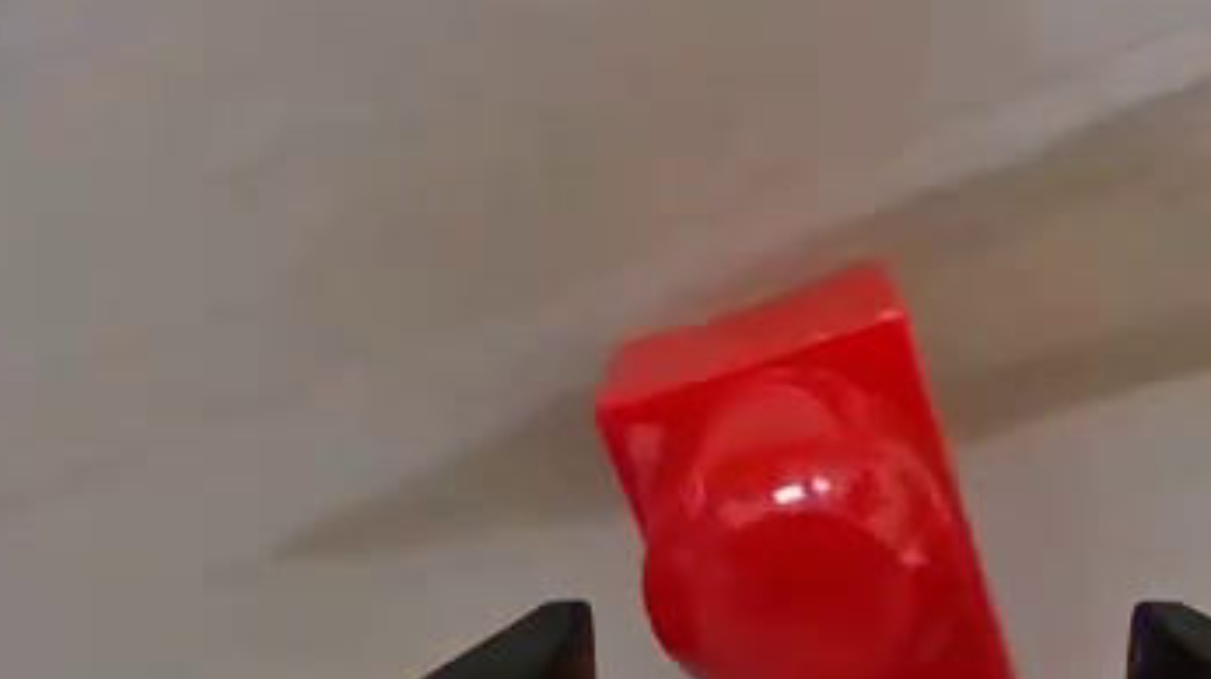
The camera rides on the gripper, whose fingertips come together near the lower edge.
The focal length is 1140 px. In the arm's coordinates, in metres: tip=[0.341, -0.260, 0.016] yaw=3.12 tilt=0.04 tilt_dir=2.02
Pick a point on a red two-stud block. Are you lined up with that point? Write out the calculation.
Red two-stud block: at (817, 628)
Going straight down, the gripper lands at: (875, 658)
Offset right in the image ≈ -0.007 m
Offset up in the image ≈ 0.013 m
Image right, in the arm's axes = (cos(yaw), sin(yaw)) = (cos(3.12), sin(3.12)) = (-1.000, 0.022)
Image up, in the arm's axes = (-sin(yaw), cos(yaw)) = (-0.022, -1.000)
Move = offset right · image right + offset up · image up = -0.007 · (-1.000, 0.022) + 0.013 · (-0.022, -1.000) = (0.007, -0.013) m
New position = tip + move = (0.341, -0.260) + (0.007, -0.013) = (0.348, -0.273) m
Length of the move = √(0.007² + (-0.013)²) = 0.015 m
Lined up (within 0.02 m)? 0.015 < 0.02, so yes
